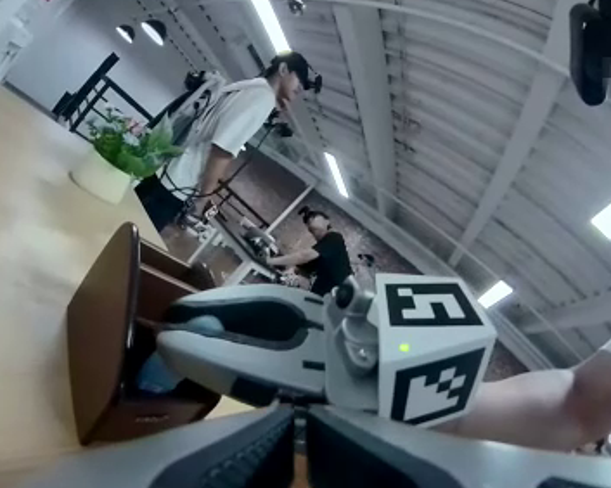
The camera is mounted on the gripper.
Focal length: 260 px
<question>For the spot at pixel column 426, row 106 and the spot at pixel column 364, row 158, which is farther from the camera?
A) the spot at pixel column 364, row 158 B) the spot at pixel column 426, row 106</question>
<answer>A</answer>
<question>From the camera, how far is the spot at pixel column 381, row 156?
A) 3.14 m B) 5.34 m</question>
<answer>A</answer>
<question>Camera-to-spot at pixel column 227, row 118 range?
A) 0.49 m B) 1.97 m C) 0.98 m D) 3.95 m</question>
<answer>C</answer>
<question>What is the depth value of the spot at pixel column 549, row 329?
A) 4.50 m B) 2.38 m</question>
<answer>B</answer>
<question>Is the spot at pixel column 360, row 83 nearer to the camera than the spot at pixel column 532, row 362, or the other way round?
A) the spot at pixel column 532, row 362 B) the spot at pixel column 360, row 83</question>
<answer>B</answer>
